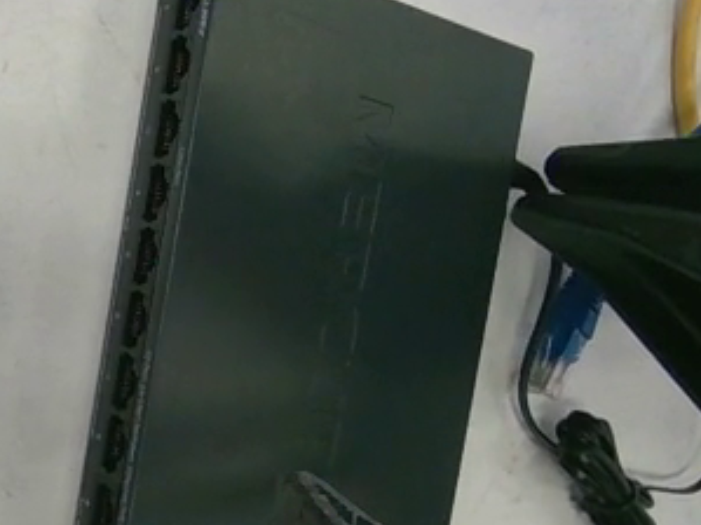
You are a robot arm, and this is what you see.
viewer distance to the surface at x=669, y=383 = 38 cm
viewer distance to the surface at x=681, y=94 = 37 cm
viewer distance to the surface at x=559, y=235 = 30 cm
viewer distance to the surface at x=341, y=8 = 25 cm
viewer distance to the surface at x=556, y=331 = 33 cm
